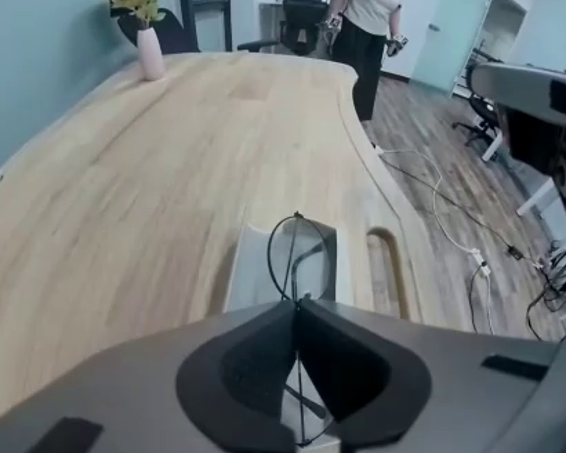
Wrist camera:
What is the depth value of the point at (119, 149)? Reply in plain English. Approximately 249 mm.
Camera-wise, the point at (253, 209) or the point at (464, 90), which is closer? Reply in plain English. It looks like the point at (253, 209) is nearer.
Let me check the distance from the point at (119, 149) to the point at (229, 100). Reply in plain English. I get 206 mm.
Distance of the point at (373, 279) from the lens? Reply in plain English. Looks like 182 mm.
